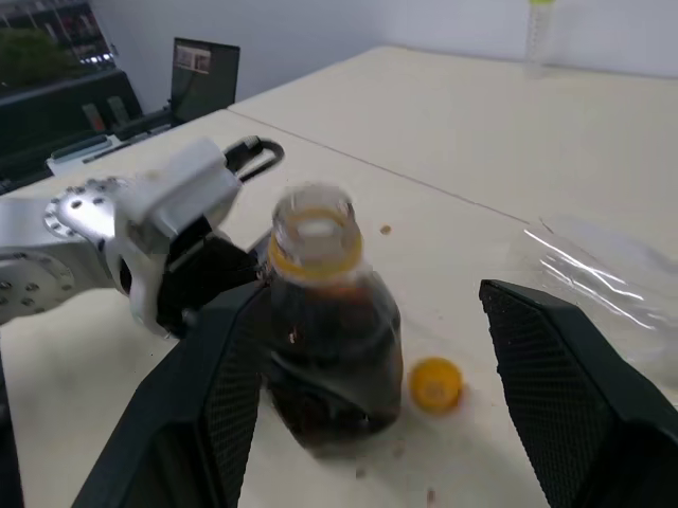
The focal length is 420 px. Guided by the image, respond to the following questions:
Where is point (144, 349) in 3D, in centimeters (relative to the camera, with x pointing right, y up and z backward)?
(-14.4, -7.3, -31.6)

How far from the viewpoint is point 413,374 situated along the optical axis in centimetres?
25.8

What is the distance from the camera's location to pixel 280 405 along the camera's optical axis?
19.4 centimetres

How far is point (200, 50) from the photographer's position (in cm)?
99.2

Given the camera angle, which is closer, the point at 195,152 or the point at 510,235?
the point at 195,152

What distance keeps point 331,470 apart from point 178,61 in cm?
110.1

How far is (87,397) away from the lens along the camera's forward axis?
29.2 cm

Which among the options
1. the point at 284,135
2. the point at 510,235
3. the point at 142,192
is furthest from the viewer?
the point at 284,135

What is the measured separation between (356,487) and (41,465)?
0.198m

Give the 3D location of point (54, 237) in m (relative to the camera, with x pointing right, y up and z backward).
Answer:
(-0.160, 0.009, -0.236)

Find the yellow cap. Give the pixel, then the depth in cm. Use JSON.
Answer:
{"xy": [434, 384], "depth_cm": 25.0}

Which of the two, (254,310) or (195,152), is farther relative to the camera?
(195,152)

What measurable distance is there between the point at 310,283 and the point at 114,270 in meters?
0.150

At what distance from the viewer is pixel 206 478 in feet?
0.202

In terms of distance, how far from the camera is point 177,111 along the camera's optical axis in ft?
3.591

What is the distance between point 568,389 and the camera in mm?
67

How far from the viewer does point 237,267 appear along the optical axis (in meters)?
0.221

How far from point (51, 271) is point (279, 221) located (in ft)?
0.589
